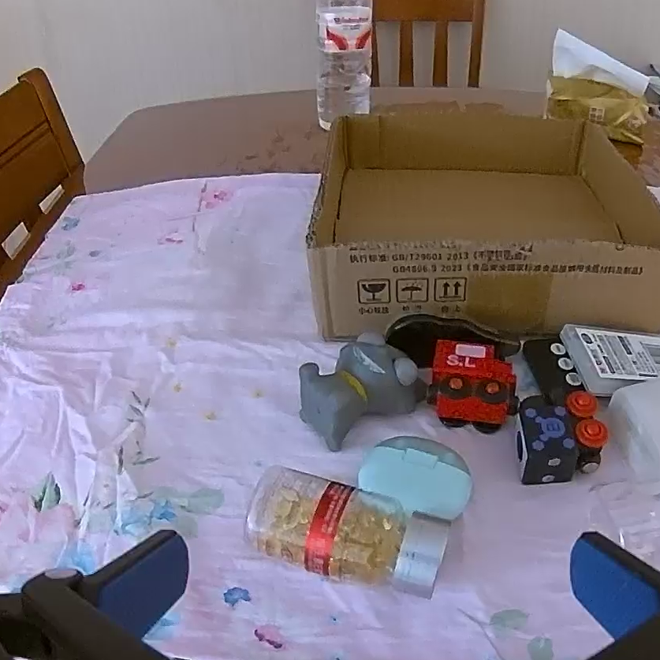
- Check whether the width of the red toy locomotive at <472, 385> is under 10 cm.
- Yes.
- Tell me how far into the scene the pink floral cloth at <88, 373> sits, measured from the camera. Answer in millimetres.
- Maybe 374 mm.
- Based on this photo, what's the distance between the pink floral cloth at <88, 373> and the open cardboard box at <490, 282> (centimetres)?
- ~27.8 cm
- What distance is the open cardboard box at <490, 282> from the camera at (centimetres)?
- Roughly 35.9 cm.
